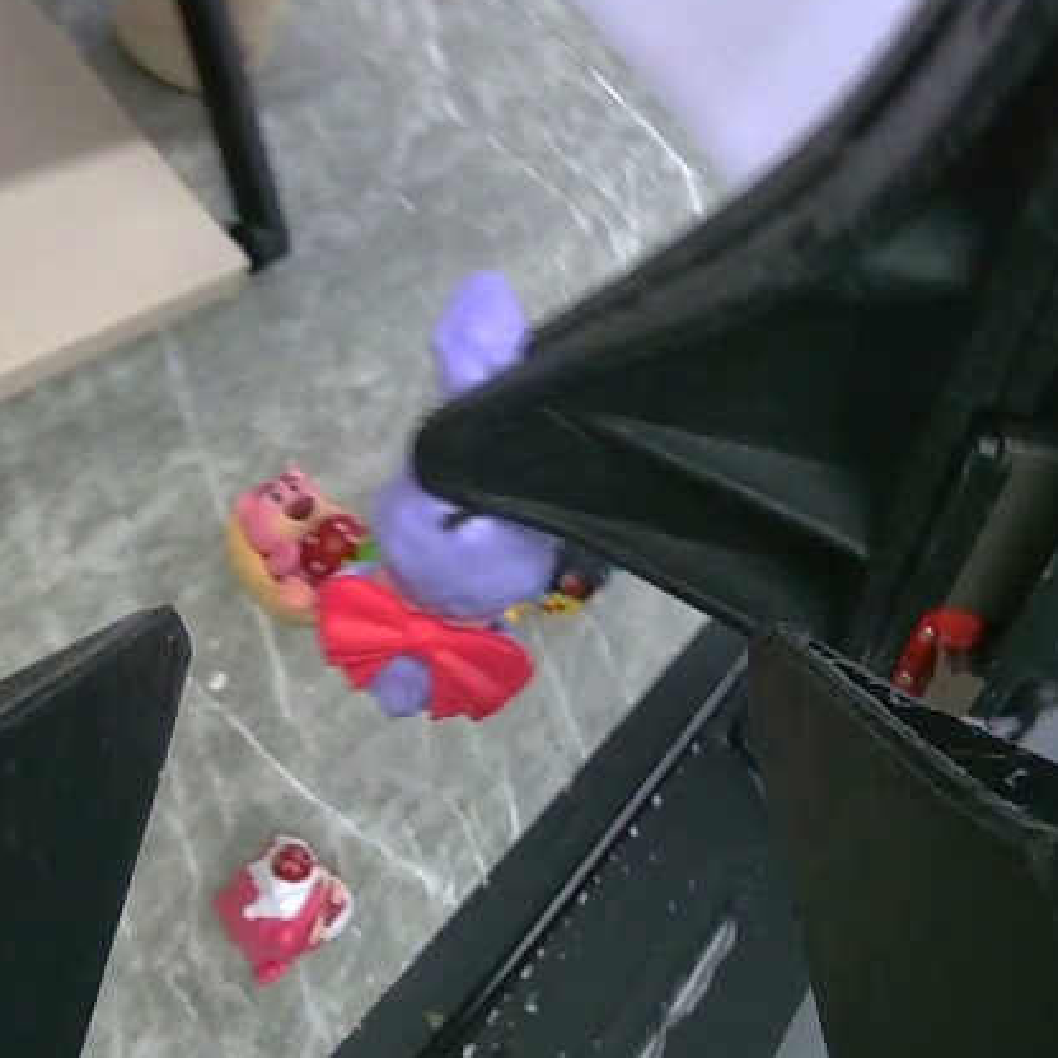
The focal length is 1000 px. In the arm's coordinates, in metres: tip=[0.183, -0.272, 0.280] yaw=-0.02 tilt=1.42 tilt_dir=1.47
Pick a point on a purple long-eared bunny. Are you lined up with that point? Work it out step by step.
Purple long-eared bunny: at (461, 565)
Spot straight below the gripper: (140, 889)
Offset right in the image ≈ 0.009 m
Offset up in the image ≈ 0.022 m
Image right, in the arm's axes = (cos(yaw), sin(yaw)) = (cos(-0.02), sin(-0.02)) = (1.000, -0.020)
Image up, in the arm's axes = (-sin(yaw), cos(yaw)) = (0.020, 1.000)
Move = offset right × image right + offset up × image up = 0.009 × (1.000, -0.020) + 0.022 × (0.020, 1.000) = (0.009, 0.022) m
Target = tip + move = (0.183, -0.272) + (0.009, 0.022) = (0.192, -0.250) m
Length of the move = √(0.009² + 0.022²) = 0.024 m
Lined up (within 0.02 m)? 0.024 ≥ 0.02, so no
